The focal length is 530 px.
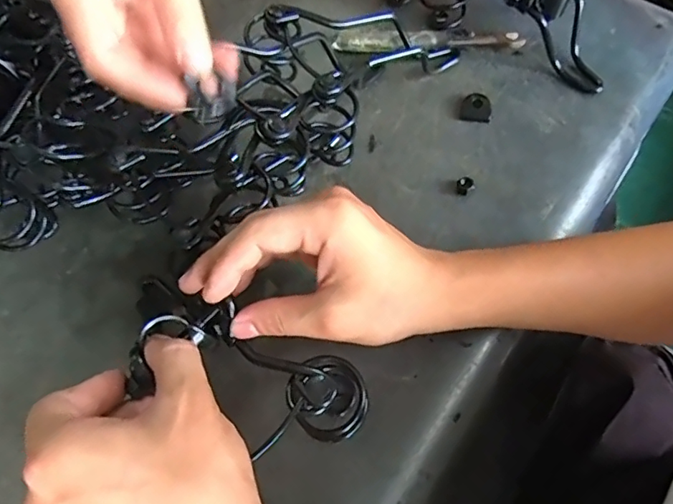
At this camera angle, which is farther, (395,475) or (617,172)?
(617,172)

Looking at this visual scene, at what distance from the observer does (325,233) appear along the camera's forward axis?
0.268 meters

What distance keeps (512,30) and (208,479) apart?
45.4 centimetres

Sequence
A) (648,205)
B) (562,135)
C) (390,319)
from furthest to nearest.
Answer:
(648,205) → (562,135) → (390,319)

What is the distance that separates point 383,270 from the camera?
275 millimetres

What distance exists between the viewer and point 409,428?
33.5 centimetres

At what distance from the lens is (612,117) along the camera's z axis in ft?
1.409

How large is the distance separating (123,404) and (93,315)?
10.7 centimetres

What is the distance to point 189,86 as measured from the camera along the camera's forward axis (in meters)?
0.296

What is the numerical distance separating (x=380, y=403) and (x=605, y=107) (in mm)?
311

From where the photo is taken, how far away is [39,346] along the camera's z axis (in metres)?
0.373

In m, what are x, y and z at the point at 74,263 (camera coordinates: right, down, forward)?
(-0.192, 0.009, 0.398)

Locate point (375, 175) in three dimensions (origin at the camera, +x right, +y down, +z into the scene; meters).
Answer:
(0.032, -0.062, 0.425)

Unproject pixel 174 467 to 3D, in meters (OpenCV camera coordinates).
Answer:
(-0.067, 0.089, 0.221)

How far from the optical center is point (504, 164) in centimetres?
41.7

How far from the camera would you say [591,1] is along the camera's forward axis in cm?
48.9

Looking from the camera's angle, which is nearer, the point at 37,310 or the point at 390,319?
the point at 390,319

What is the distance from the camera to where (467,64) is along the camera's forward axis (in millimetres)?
469

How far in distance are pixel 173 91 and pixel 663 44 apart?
1.407ft

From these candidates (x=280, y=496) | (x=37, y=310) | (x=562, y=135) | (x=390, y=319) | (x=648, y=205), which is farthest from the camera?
(x=648, y=205)

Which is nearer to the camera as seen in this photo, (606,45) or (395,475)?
(395,475)

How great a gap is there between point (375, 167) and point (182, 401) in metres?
0.251

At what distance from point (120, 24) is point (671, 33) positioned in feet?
1.522
